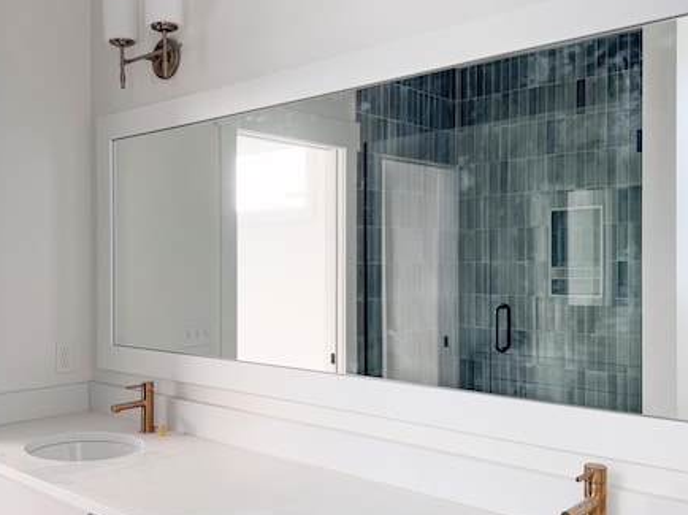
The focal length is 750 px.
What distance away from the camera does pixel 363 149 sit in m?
1.89

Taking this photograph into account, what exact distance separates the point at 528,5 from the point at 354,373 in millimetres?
935

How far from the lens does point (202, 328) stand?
2317mm

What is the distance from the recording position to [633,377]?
1.42m

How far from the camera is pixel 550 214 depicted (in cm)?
153

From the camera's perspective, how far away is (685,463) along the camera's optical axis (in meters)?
1.34

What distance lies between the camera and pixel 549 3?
1534mm

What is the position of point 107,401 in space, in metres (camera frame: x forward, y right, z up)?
(2.61, -0.84, -0.51)

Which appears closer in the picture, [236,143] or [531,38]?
[531,38]

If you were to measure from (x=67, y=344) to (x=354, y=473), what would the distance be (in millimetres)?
1292

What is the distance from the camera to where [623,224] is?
4.73 ft

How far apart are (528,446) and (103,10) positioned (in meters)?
1.88

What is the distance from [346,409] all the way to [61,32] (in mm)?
1723

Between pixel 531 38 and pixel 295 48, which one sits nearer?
pixel 531 38

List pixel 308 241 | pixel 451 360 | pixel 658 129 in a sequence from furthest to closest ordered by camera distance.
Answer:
pixel 308 241 > pixel 451 360 > pixel 658 129

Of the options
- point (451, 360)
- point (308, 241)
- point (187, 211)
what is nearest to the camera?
point (451, 360)

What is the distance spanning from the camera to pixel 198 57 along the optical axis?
2.33 m

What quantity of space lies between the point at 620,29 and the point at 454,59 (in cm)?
36

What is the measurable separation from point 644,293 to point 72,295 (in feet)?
6.43

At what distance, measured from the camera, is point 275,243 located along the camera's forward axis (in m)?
2.12

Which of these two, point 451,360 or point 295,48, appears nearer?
point 451,360

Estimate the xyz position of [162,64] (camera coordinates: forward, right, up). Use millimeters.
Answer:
(2409, -585, 622)

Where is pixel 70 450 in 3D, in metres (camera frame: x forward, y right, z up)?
(2.31, -0.86, -0.61)
